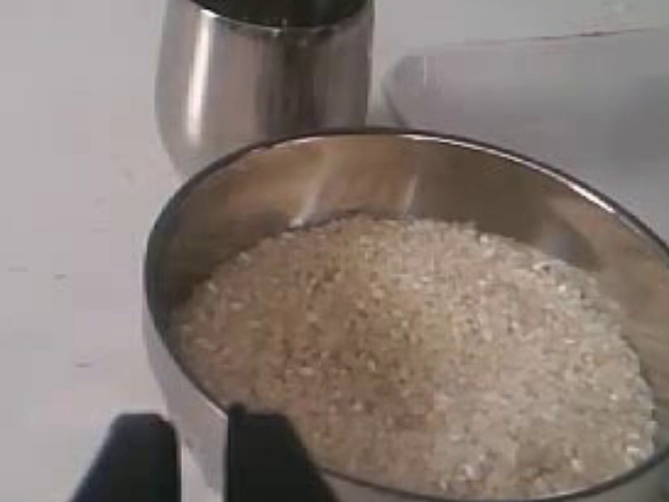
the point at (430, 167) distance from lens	425 millimeters
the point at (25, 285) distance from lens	436 millimeters
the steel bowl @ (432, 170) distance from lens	425 millimeters
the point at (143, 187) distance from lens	488 millimeters
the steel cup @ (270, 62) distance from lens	431 millimeters
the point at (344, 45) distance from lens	440 millimeters
